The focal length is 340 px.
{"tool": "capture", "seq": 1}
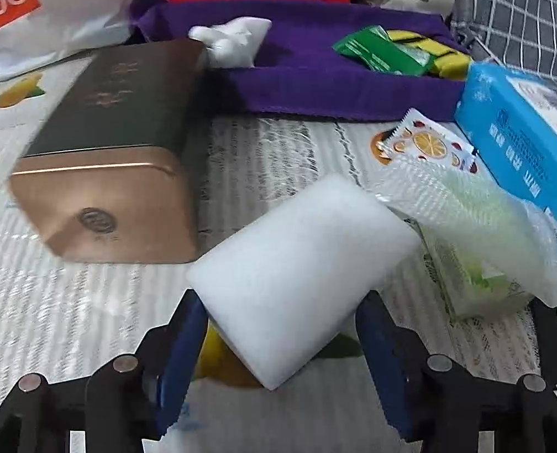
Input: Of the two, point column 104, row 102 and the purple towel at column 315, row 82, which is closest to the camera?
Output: point column 104, row 102
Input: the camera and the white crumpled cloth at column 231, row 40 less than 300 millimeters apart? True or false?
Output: true
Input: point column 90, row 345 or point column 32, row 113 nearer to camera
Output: point column 90, row 345
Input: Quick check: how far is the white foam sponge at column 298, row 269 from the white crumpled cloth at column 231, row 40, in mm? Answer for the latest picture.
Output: 162 millimeters
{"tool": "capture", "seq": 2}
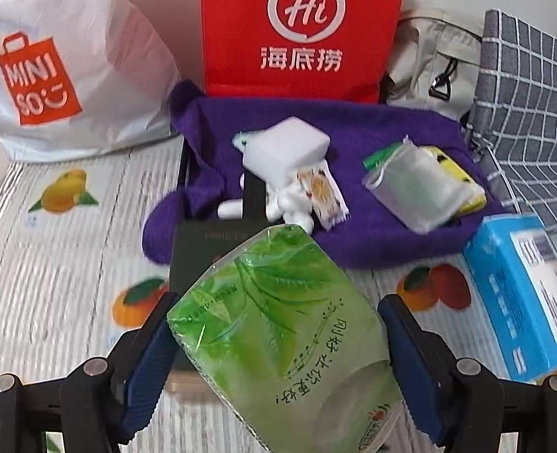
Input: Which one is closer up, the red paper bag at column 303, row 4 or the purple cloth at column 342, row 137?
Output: the red paper bag
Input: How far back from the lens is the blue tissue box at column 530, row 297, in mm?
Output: 225 millimeters
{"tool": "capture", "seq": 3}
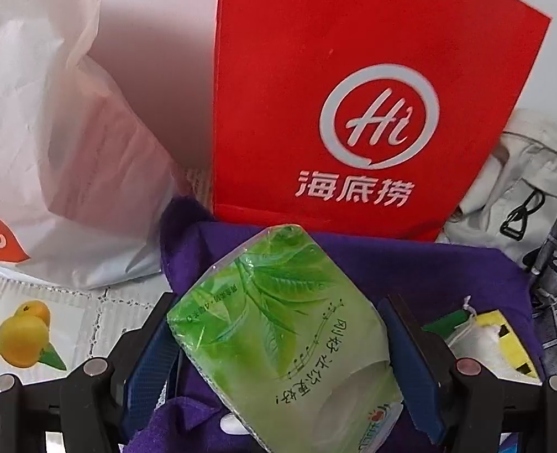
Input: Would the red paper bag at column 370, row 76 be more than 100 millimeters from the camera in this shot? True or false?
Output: true
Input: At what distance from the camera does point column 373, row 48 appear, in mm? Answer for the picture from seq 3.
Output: 177 millimeters
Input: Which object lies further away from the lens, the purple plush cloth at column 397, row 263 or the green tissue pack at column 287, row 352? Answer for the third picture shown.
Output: the purple plush cloth
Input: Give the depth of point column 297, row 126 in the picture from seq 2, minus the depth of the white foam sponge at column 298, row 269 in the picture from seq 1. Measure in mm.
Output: 223 millimeters
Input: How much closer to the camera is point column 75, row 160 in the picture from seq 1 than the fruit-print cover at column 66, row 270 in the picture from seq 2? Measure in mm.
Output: 157 millimeters
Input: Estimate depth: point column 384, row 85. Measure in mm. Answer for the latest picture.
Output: 195 millimeters
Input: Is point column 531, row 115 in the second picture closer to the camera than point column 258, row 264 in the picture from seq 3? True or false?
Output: false
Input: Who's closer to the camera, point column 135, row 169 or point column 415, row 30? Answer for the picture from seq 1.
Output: point column 135, row 169
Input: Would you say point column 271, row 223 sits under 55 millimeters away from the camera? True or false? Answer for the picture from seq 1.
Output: false
